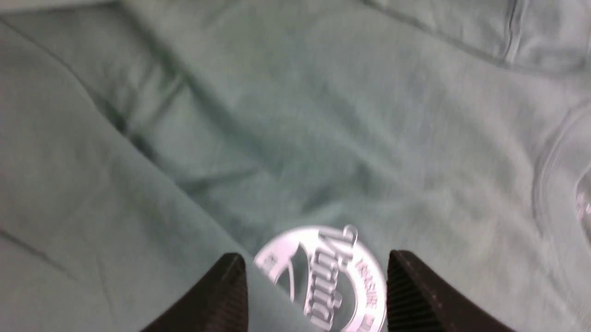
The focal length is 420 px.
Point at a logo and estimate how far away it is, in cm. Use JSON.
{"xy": [315, 261], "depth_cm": 24.8}
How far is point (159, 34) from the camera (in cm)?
27.0
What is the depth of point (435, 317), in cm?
8.1
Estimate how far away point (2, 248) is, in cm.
23.6
